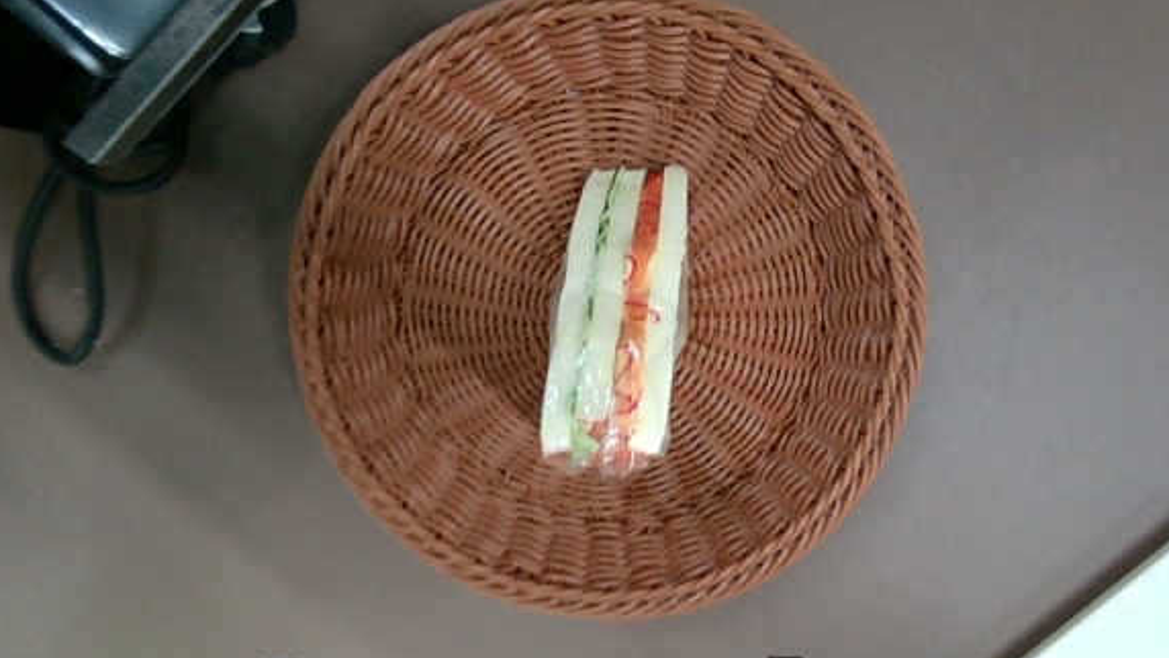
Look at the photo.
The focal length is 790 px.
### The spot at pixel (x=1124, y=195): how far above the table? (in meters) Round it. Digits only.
0.00

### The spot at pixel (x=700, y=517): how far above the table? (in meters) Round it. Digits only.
0.02

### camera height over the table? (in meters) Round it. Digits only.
0.42

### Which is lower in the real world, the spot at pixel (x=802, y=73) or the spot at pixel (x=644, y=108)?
spot at pixel (x=644, y=108)

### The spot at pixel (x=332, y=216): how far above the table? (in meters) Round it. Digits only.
0.06

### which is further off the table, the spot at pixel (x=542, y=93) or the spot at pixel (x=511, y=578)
spot at pixel (x=511, y=578)

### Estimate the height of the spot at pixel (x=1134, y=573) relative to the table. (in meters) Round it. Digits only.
0.00

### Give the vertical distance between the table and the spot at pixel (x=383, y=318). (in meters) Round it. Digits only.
0.02

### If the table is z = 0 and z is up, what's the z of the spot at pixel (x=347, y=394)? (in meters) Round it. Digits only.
0.04

